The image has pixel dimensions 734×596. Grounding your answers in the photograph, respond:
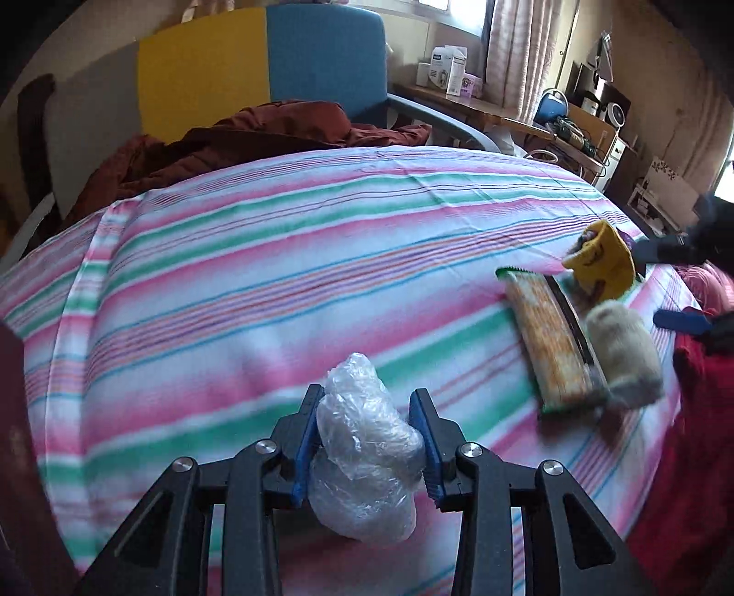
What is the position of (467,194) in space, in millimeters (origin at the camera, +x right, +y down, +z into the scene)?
(110, -136, 268)

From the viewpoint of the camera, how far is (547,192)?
1.076ft

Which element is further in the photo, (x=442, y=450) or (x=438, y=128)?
(x=438, y=128)

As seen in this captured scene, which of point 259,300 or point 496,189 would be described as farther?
point 496,189

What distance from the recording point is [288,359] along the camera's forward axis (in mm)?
134

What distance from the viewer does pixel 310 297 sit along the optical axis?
16.0cm

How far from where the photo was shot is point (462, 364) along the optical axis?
5.63 inches

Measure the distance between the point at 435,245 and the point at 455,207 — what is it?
0.075 m

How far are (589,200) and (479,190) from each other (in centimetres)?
31.1

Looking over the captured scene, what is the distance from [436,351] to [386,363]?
29 mm

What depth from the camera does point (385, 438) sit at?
0.086 m

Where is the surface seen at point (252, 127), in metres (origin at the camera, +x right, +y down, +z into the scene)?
(-0.174, -0.299, 0.334)

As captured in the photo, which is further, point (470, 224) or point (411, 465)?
point (470, 224)

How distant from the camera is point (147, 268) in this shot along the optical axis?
6.32 inches

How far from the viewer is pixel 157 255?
0.557 feet

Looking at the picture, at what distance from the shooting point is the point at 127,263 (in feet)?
0.533

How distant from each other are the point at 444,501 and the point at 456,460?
0.014 m

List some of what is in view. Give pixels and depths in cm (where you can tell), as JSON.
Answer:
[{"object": "cluttered wooden desk", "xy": [482, 110], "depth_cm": 64.6}, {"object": "cracker packet", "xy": [551, 339], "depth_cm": 13.8}, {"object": "crumpled clear plastic bag", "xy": [367, 463]}, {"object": "maroon garment", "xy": [257, 138], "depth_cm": 32.0}, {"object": "striped bedsheet", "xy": [275, 275], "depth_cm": 16.8}]
